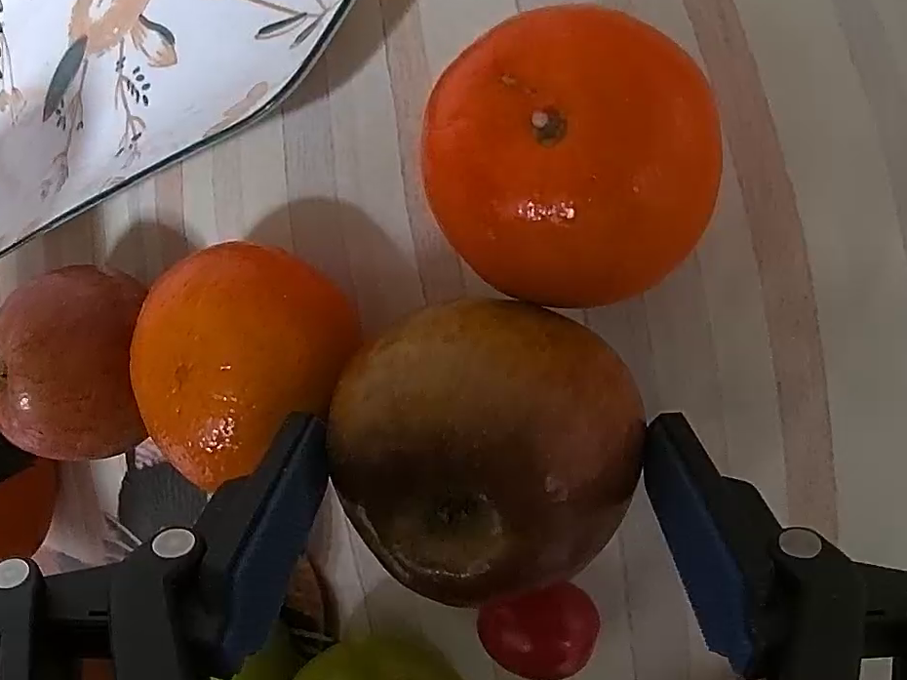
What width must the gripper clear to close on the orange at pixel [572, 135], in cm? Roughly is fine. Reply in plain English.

The breadth of the orange at pixel [572, 135] is about 6 cm.

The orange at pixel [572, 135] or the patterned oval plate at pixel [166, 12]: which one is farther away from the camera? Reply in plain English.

When the orange at pixel [572, 135] and the patterned oval plate at pixel [166, 12] are compared by camera distance, the farther is the patterned oval plate.

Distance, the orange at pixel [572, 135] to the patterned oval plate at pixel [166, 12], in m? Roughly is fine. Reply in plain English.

From the orange at pixel [572, 135] to the patterned oval plate at pixel [166, 12] it is 0.17 m.

